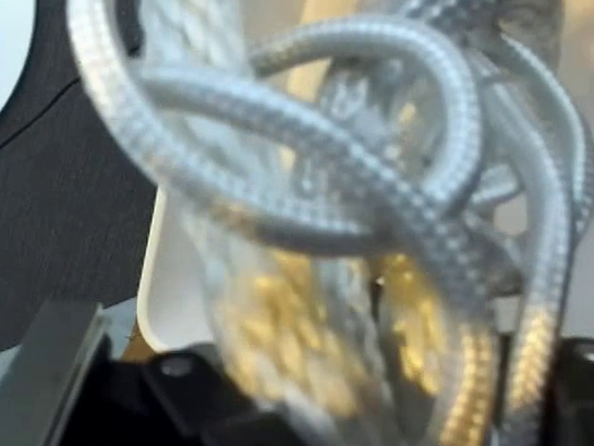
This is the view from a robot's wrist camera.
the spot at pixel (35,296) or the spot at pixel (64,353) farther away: The spot at pixel (35,296)
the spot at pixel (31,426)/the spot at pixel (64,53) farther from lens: The spot at pixel (64,53)
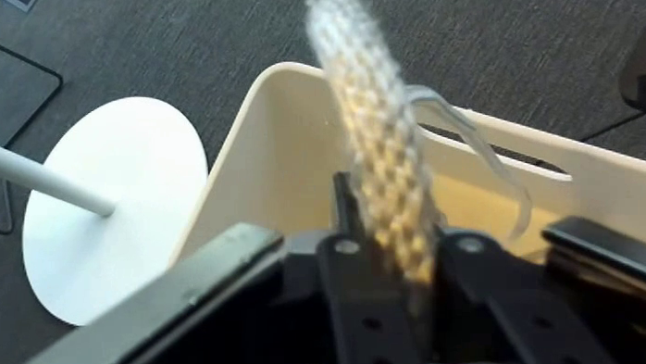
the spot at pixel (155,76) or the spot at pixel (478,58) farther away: The spot at pixel (155,76)
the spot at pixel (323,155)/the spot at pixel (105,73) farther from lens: The spot at pixel (105,73)
